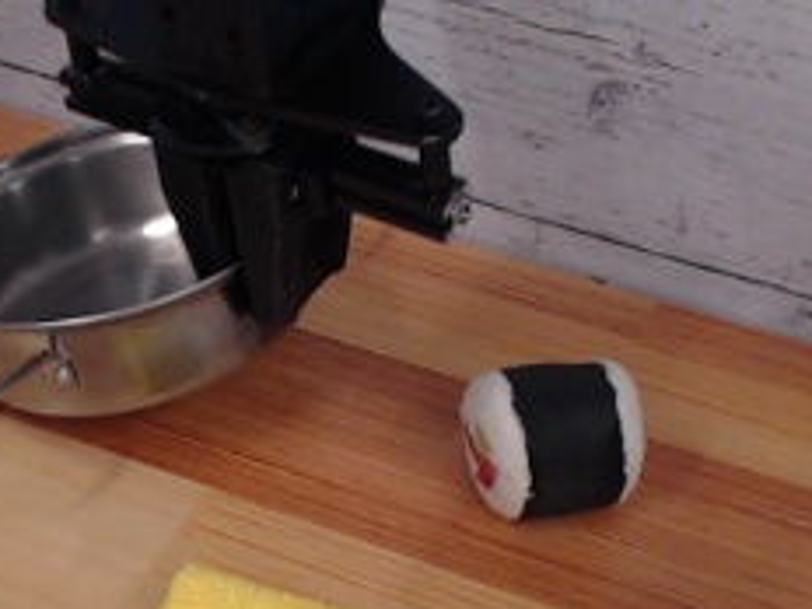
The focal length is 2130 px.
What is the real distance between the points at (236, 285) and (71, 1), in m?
0.07
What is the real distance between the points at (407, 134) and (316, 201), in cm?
3.7
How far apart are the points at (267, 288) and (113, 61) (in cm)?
6.1
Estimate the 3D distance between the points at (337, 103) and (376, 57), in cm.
1.6
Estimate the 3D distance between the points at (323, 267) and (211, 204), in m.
0.03
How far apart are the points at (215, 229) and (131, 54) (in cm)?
4.4
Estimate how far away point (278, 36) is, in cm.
42.2
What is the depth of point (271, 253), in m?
0.46
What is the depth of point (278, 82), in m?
0.43
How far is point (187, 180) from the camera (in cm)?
45.8
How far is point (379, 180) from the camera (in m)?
0.44
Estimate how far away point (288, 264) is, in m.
0.46
